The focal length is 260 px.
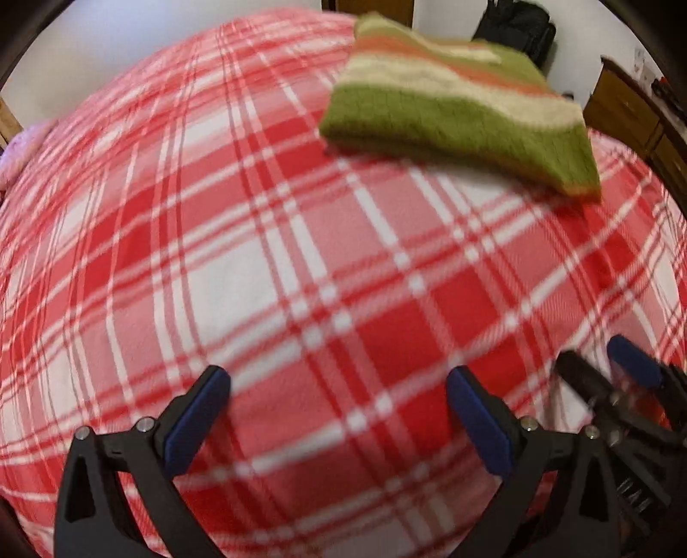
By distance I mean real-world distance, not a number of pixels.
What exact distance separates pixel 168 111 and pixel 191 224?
203mm

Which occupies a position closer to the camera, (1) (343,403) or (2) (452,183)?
(1) (343,403)

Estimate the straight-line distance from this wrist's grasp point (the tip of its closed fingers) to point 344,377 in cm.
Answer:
2.1

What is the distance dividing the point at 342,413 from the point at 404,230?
93 mm

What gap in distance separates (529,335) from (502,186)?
0.093 meters

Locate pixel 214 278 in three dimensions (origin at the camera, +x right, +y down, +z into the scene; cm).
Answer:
(-6.5, -0.7, 12.9)

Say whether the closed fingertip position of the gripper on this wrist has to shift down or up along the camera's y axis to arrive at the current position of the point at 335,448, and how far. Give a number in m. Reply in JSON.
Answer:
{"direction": "down", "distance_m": 0.033}

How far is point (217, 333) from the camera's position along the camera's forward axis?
0.119m

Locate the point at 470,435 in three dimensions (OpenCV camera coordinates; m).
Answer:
(0.052, 0.055, 0.081)

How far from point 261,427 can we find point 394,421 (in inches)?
2.33

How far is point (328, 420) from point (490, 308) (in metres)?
0.092

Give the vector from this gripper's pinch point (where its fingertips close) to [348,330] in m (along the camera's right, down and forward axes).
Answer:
(0.006, -0.018, -0.014)

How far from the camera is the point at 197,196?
0.489 feet

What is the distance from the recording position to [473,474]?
89mm

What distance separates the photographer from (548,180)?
11.9cm

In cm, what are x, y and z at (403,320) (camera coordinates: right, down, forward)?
(3.1, 1.3, 11.5)

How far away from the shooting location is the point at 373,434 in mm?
101

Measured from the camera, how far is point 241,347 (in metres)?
0.117

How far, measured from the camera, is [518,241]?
0.121 metres

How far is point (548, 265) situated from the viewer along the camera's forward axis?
4.50 inches

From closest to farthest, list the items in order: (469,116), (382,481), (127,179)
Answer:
1. (382,481)
2. (469,116)
3. (127,179)

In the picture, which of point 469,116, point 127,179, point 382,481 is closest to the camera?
point 382,481

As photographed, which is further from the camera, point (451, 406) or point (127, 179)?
point (127, 179)

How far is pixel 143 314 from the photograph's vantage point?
0.409ft

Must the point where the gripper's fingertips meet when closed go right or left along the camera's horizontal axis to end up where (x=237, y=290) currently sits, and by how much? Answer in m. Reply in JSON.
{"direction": "left", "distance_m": 0.049}

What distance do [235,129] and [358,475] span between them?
24.1cm

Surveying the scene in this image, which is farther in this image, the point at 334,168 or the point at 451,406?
the point at 334,168
